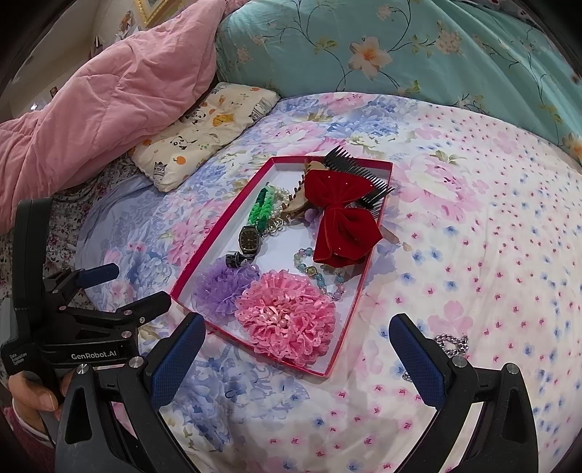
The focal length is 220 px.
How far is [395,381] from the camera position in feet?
0.529

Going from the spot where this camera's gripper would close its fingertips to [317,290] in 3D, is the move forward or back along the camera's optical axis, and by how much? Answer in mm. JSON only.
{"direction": "forward", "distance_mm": 92}

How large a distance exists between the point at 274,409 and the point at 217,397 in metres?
0.066

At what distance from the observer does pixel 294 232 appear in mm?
291

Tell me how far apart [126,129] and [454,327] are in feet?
2.278

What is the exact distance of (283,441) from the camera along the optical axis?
5.86 inches

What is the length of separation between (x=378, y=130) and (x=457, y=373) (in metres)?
0.454

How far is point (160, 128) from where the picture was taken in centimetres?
46.7

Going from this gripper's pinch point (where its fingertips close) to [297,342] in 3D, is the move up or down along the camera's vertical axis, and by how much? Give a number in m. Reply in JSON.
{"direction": "down", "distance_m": 0.042}

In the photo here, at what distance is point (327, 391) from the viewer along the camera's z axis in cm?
16.8

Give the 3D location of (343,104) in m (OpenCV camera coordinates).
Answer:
(0.113, -0.340, 0.439)

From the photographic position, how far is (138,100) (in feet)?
1.191

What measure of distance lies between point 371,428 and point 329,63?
26.41 inches

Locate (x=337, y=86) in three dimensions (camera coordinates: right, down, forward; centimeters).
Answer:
(10.7, -41.7, 45.5)

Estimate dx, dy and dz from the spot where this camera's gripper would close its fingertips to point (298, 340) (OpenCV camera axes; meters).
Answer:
(0.001, 0.038, 0.043)

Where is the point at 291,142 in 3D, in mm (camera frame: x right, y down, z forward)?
(-10, -227, 443)

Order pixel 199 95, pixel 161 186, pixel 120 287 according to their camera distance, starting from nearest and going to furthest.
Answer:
pixel 120 287 < pixel 161 186 < pixel 199 95

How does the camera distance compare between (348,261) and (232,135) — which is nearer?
(348,261)

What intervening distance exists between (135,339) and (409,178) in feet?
1.193

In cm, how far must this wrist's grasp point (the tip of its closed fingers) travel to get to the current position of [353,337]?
9.7

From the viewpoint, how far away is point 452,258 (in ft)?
0.695

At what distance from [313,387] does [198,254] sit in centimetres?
21.8

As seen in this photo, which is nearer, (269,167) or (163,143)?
(269,167)

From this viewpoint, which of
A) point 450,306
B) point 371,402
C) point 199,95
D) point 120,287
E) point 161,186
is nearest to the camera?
point 371,402

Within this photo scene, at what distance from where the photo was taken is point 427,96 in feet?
1.145

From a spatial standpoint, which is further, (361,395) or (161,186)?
(161,186)

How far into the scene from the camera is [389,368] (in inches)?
6.71
